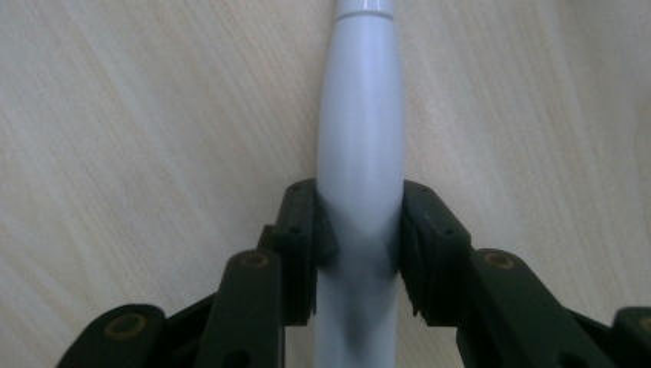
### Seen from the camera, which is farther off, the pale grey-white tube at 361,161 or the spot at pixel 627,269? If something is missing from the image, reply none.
spot at pixel 627,269

